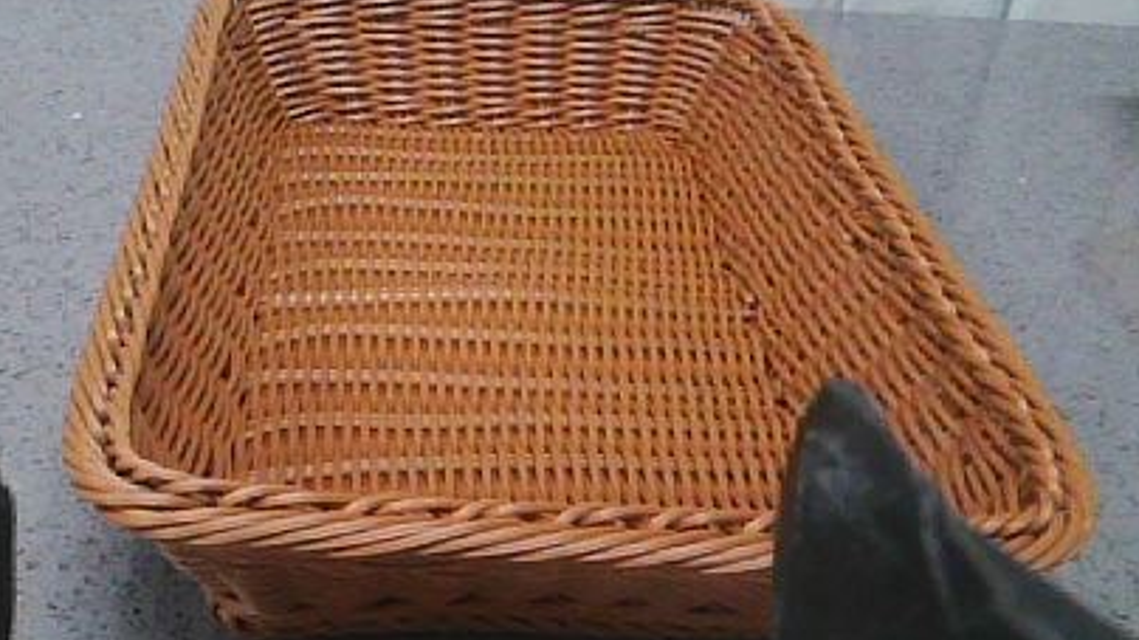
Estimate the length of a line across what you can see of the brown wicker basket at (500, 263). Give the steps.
Physical span ~ 24.3 cm
Edge pixels: (100, 304), (979, 304)
Span in the image = 979 - 100 = 879 px
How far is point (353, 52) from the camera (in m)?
0.582
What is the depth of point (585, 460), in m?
0.407
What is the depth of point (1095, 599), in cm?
38.7
